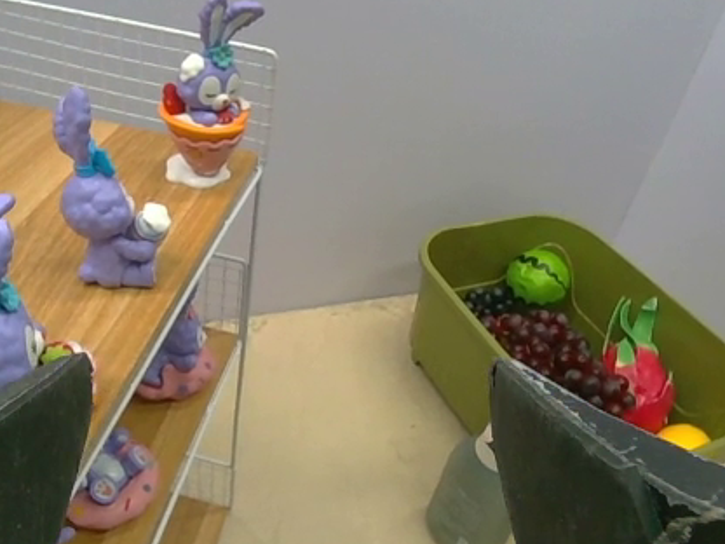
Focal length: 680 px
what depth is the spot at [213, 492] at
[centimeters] Approx. 69.7 centimeters
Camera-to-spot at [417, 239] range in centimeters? Approx. 96.7 centimeters
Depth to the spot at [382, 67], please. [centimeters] Approx. 77.1 centimeters
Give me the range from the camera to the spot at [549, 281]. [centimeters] Approx. 90.9 centimeters
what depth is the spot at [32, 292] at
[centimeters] Approx. 29.3 centimeters
